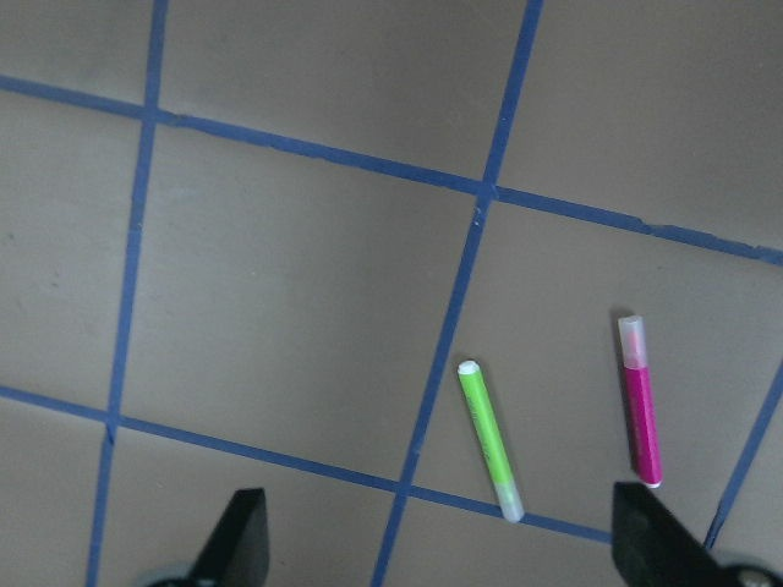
The planar move that aligns the end effector with the pink pen is 15.3 centimetres right and 0.8 centimetres up.
The gripper's remaining advance to be level with the pink pen is 23.8 centimetres.
